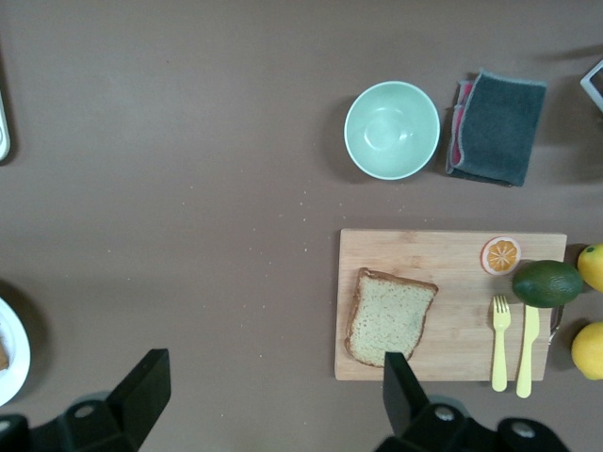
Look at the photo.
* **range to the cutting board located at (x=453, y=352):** 22.0 inches
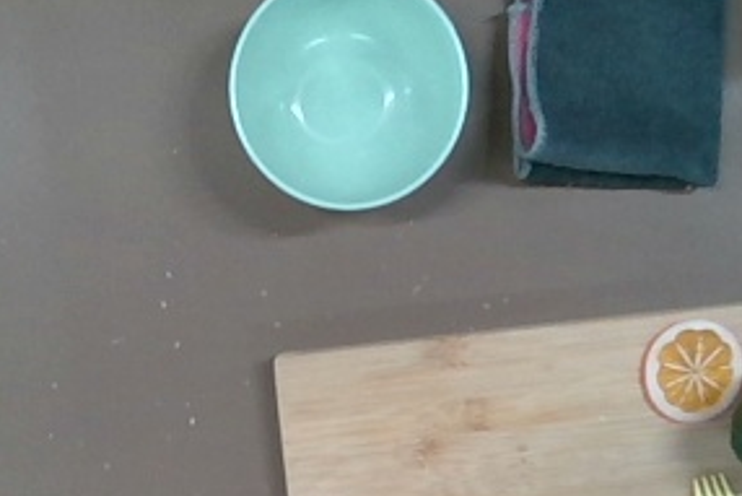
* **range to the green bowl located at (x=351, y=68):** 21.1 inches
